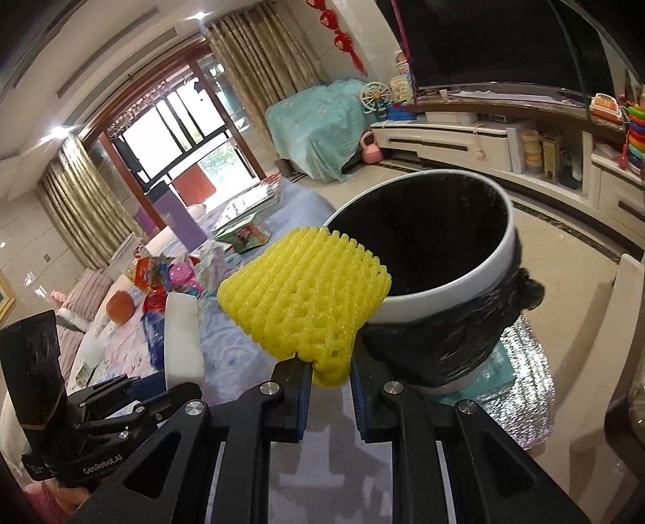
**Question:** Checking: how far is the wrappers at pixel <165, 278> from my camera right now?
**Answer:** 334 mm

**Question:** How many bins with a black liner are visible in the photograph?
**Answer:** There is one bin with a black liner visible.

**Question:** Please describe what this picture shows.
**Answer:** The picture shows a gripper holding a yellow textured foam item beside a black-lined bin in a living room, with a cluttered cloth-covered surface on the left and a television above a white cabinet in the background.

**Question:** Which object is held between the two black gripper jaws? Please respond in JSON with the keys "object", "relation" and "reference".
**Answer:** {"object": "yellow textured foam item", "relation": "between", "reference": "black gripper jaws"}

